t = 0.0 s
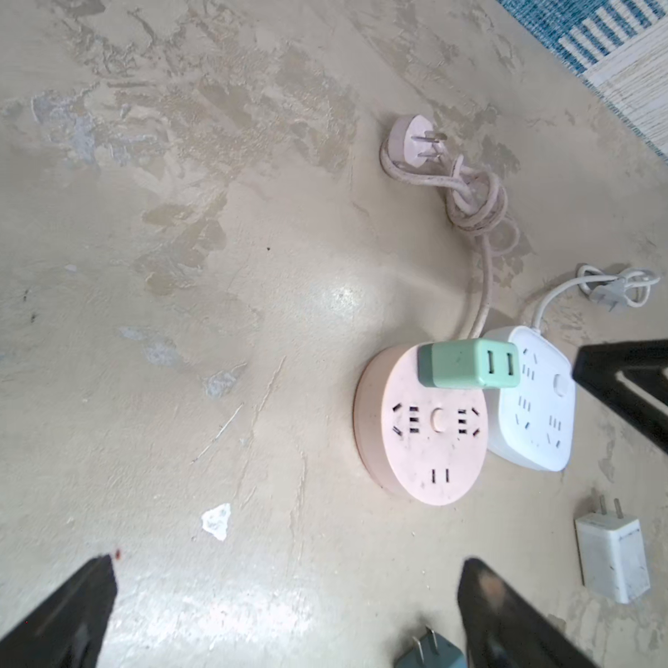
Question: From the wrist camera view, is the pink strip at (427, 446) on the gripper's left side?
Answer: nope

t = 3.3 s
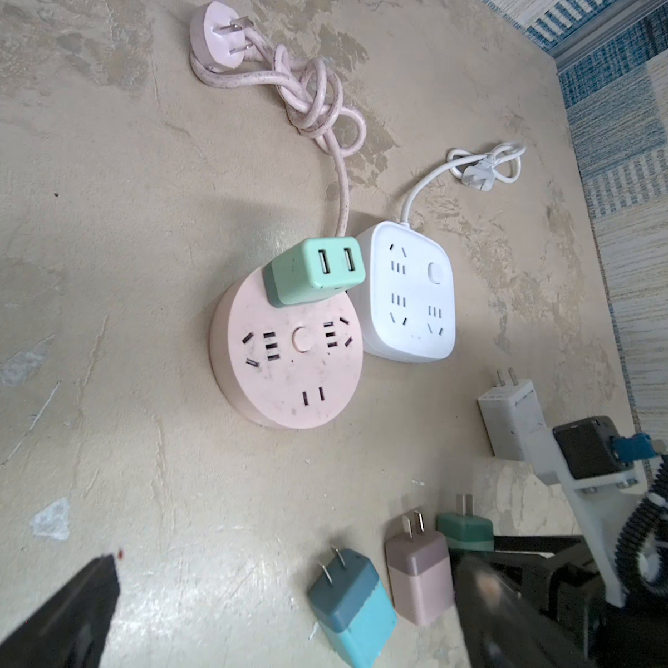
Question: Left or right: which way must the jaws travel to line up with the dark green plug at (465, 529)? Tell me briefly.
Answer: Should be right.

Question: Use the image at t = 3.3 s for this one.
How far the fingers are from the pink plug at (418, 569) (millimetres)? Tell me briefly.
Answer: That's about 213 millimetres.

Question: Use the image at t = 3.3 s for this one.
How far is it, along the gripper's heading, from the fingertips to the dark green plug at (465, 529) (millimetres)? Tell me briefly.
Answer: That'd be 126 millimetres.

